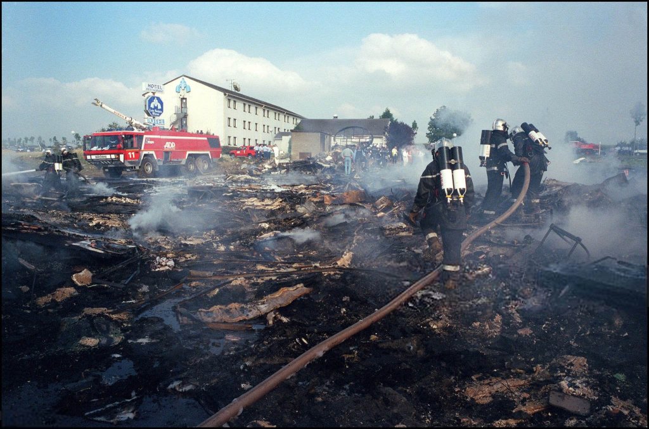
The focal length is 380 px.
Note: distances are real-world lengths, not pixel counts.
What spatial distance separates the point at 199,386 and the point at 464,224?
3555mm

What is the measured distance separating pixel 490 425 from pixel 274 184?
49.9ft

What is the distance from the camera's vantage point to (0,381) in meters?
2.84

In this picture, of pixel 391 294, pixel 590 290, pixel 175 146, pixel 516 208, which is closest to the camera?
pixel 590 290

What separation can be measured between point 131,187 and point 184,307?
11.9 meters

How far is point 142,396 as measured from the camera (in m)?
2.90

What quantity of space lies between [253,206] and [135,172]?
12.0 meters

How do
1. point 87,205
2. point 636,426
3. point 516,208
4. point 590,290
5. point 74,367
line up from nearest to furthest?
1. point 636,426
2. point 74,367
3. point 590,290
4. point 516,208
5. point 87,205

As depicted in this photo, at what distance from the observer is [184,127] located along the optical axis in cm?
4334

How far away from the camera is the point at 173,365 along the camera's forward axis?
3.32 metres

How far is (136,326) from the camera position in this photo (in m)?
4.07

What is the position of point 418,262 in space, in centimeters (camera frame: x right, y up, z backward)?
(145, -74, -585)

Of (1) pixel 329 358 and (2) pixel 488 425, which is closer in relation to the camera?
(2) pixel 488 425

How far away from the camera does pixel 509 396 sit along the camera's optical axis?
9.57ft

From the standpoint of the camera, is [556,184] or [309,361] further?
[556,184]

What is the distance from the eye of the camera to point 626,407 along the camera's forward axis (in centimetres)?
278

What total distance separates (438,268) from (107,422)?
4.01m

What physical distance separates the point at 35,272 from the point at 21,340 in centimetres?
139

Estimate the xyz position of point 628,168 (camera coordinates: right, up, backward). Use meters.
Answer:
(10.78, 1.62, -13.48)

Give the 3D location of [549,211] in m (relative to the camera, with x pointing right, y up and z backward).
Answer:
(4.99, 0.06, -8.44)

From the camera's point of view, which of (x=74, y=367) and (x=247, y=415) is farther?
(x=74, y=367)

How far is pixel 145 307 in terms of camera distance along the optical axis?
14.9 feet

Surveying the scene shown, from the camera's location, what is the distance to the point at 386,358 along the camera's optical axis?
3.43 m
